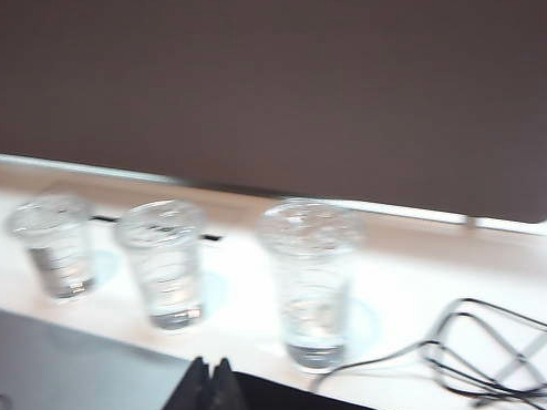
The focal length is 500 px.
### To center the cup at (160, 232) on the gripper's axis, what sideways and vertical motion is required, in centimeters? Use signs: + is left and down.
(10.0, 22.6)

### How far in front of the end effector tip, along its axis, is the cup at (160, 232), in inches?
13.5

